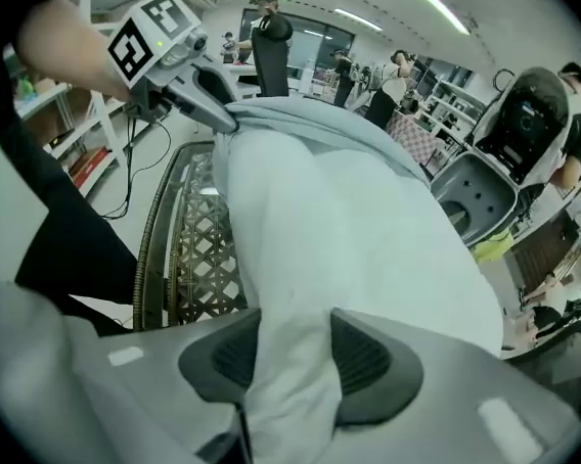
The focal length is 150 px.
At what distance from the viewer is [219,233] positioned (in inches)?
9.70

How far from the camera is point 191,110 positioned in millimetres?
138

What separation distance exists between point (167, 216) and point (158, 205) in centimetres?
2.9

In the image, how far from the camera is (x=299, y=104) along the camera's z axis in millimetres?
157

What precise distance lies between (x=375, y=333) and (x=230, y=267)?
0.675 feet

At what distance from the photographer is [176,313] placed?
171mm

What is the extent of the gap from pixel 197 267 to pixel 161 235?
9.2 centimetres

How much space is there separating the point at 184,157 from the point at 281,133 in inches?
12.11

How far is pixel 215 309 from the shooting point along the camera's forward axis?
7.35 inches

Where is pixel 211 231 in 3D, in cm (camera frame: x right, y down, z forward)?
(-13.3, -0.1, 24.5)

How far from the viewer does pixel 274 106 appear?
0.516 ft

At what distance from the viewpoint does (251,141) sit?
0.159 m

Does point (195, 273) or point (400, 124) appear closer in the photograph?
point (195, 273)

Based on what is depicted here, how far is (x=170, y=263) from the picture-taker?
20.3 cm

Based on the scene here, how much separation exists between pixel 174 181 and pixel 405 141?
2.418m

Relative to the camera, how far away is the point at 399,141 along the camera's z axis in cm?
157.0

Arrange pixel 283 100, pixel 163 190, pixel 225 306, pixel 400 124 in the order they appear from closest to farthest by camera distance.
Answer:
pixel 283 100, pixel 225 306, pixel 163 190, pixel 400 124

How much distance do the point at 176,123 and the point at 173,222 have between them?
2.565 metres

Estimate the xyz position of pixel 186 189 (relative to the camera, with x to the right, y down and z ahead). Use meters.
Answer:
(-0.214, -0.087, 0.282)

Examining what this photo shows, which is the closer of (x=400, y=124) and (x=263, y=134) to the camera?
(x=263, y=134)

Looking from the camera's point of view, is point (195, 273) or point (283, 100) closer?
point (283, 100)

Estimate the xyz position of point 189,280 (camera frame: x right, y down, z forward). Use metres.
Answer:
(-0.147, 0.070, 0.199)

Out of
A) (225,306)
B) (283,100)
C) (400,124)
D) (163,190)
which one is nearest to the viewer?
(283,100)
